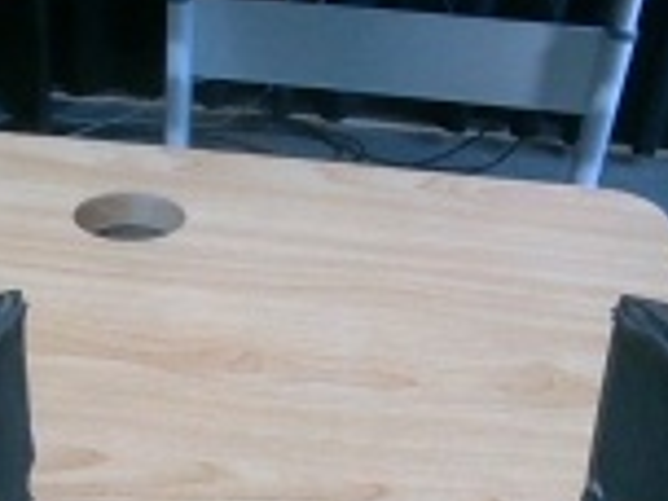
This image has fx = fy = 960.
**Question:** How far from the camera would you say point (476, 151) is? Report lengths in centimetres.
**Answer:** Maybe 218.1 centimetres.

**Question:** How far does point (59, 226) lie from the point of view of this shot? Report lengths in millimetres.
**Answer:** Roughly 407 millimetres from the viewpoint.

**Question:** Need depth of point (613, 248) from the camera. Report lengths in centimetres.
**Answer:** 44.3 centimetres or so.

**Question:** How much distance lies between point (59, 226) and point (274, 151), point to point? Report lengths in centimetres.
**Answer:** It's about 167.4 centimetres.

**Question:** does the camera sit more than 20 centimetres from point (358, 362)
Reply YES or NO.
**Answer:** YES.

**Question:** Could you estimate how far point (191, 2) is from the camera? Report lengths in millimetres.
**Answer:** The camera is 1689 millimetres from point (191, 2).

